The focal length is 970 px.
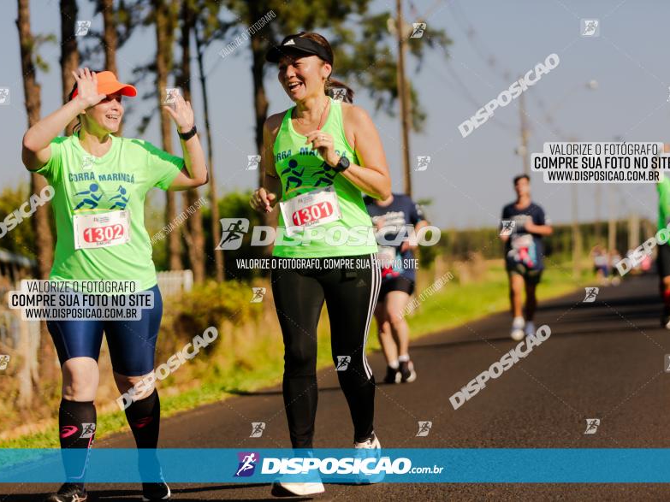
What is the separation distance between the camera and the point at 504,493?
15.5 ft

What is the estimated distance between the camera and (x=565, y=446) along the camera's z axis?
19.0 feet

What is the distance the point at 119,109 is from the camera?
4.66 m

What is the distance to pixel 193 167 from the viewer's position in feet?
15.7

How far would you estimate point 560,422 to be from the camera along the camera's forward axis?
21.6 ft

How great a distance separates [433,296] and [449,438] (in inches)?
800

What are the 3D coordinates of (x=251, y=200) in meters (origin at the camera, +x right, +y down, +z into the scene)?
(-0.42, -0.25, 4.88)

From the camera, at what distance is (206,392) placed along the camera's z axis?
9.16 meters

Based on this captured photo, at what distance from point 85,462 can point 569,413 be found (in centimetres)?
379

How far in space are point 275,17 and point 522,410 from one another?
12.4m

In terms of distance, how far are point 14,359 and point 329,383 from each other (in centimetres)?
300

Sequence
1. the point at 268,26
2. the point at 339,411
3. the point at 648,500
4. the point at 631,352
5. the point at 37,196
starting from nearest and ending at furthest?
the point at 648,500 → the point at 339,411 → the point at 37,196 → the point at 631,352 → the point at 268,26

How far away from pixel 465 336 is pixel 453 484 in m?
10.1

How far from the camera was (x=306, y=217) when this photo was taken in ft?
15.4

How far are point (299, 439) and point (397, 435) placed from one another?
1783mm

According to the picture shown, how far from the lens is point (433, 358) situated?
11.5 m

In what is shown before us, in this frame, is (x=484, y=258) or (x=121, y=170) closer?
(x=121, y=170)

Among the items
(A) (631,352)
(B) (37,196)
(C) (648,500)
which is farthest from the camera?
(A) (631,352)

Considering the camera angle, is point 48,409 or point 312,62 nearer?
point 312,62

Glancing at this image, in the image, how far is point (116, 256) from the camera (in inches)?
179

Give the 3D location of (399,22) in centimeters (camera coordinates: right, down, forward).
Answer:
(129, -461, 1962)

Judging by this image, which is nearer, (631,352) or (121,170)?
(121,170)

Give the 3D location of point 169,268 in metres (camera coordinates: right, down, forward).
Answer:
(-4.04, 0.44, 23.83)
